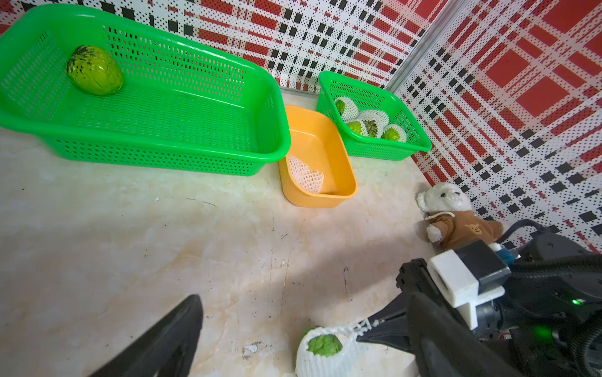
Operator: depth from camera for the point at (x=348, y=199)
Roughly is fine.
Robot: 515 millimeters
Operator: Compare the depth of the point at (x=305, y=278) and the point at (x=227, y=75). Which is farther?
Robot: The point at (x=227, y=75)
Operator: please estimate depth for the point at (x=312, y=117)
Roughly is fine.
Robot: 541 millimeters
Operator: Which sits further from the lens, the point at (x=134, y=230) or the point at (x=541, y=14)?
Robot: The point at (x=541, y=14)
